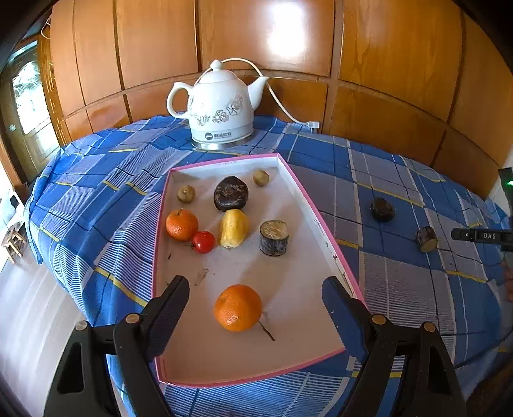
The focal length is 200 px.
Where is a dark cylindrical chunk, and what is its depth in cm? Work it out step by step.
Pixel: (273, 232)
Opposite edges: (273, 256), (274, 219)
Apparent size = √((274 − 273)² + (256 − 219)²) = 37 px
True size ≈ 4.0 cm
Depth = focal length × true size ÷ apparent size = 200 × 4.0 ÷ 37 = 21.6 cm
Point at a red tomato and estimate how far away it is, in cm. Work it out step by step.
Pixel: (204, 241)
Opposite edges: (203, 231), (203, 253)
Apparent size = 253 − 231 = 22 px
True size ≈ 2.5 cm
Depth = focal length × true size ÷ apparent size = 200 × 2.5 ÷ 22 = 22.7 cm
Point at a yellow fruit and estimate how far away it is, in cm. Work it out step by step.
Pixel: (234, 227)
Opposite edges: (232, 247), (235, 209)
Apparent size = √((235 − 232)² + (247 − 209)²) = 38 px
True size ≈ 4.3 cm
Depth = focal length × true size ÷ apparent size = 200 × 4.3 ÷ 38 = 22.6 cm
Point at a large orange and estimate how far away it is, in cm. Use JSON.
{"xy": [237, 309], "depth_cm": 14.3}
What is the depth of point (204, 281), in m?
0.197
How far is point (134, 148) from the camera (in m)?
0.438
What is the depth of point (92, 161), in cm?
43.5
